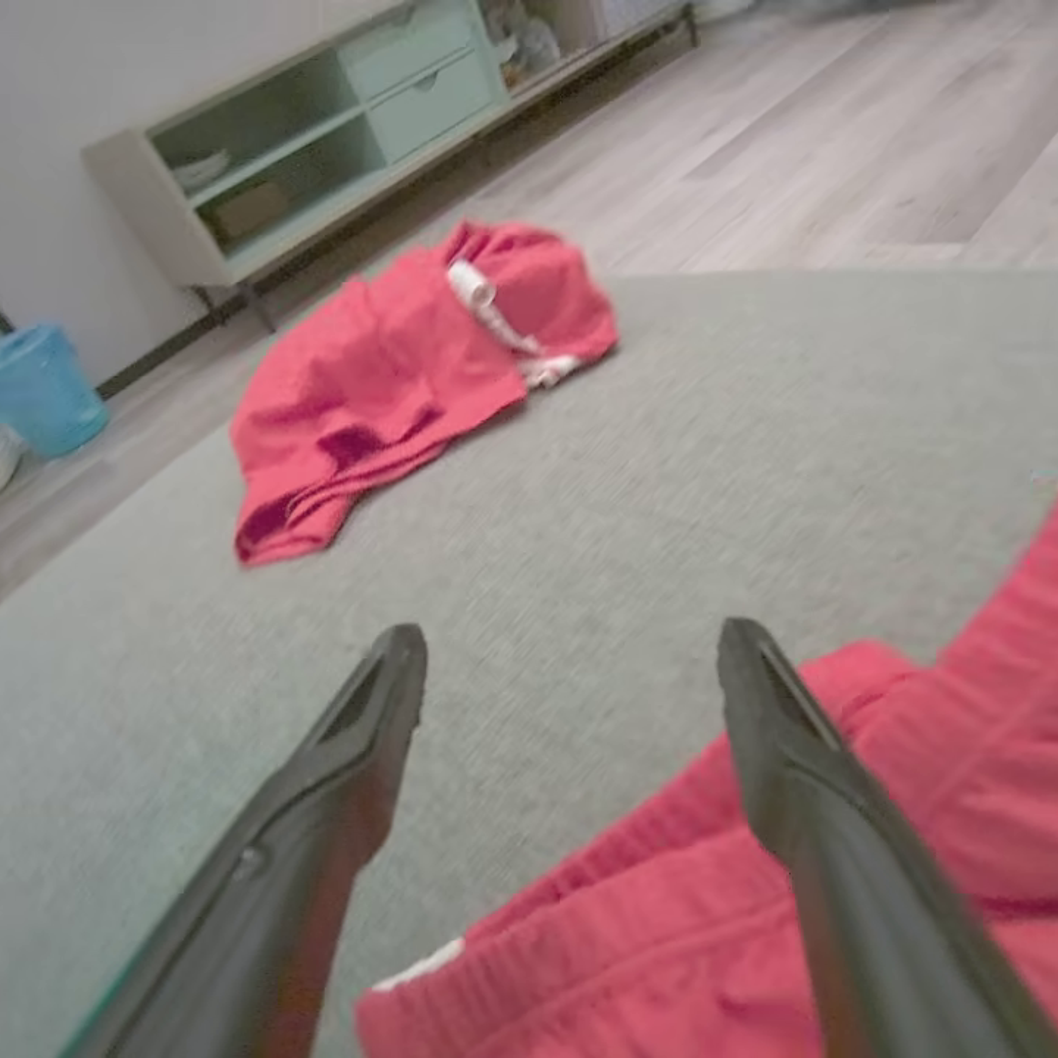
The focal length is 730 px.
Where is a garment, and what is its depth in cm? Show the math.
Position in the image: (387, 376)
Opposite edges: (246, 476), (576, 249)
Size in pixels = √((576 - 246)² + (476 - 249)²) = 401 px
True size ≈ 19.0 cm
Distance from the camera = focal length · true size / size in pixels = 730 · 19.0 / 401 = 34.6 cm
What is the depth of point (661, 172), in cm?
167.8
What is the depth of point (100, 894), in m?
0.218
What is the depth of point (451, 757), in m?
0.197
